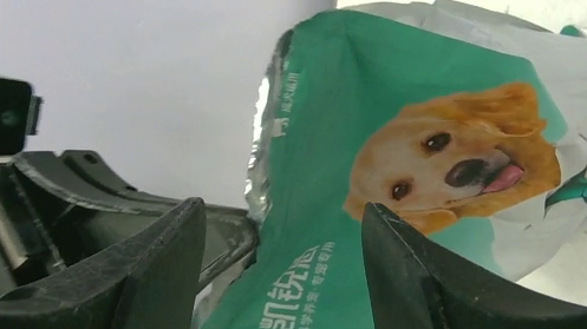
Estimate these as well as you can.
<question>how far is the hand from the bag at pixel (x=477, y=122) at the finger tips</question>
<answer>Around 11.8 cm.</answer>
